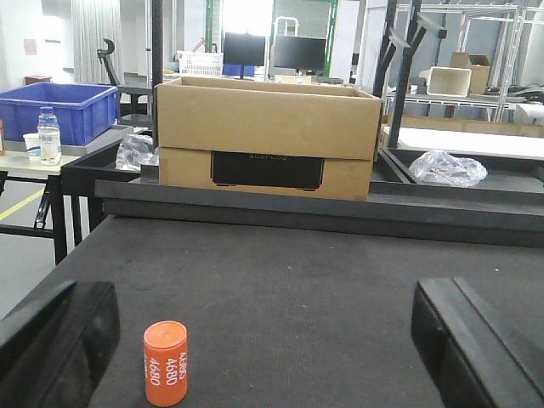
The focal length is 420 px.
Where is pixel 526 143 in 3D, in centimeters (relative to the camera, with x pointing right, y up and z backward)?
(136.7, 21.4, -218.5)

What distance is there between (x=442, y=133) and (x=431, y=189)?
1333 millimetres

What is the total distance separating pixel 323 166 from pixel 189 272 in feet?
1.18

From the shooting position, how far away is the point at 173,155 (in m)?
0.87

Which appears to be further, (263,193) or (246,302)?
(263,193)

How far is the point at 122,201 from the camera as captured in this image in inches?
35.08

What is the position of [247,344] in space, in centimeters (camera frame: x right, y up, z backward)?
(-1.8, -21.1, -55.4)

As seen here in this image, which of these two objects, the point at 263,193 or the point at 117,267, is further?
the point at 263,193

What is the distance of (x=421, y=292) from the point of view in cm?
9.8

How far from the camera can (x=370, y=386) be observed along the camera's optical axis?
0.50 meters

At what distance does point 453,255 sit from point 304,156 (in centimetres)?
35.5

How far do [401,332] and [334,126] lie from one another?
421 mm

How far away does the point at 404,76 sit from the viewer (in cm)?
172.0

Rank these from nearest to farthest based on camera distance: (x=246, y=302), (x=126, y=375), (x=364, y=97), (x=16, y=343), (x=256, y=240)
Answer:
(x=16, y=343), (x=126, y=375), (x=246, y=302), (x=256, y=240), (x=364, y=97)

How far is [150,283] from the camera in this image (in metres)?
0.68

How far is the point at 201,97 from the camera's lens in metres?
0.84

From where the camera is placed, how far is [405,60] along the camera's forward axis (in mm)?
1669

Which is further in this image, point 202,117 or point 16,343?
point 202,117

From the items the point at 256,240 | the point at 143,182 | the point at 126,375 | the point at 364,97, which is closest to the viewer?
the point at 126,375

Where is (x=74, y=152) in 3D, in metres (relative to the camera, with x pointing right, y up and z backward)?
(-0.621, 0.106, -1.402)

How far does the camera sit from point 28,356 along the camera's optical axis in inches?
3.03

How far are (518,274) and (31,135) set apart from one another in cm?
135.9

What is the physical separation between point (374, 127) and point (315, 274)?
0.33 metres
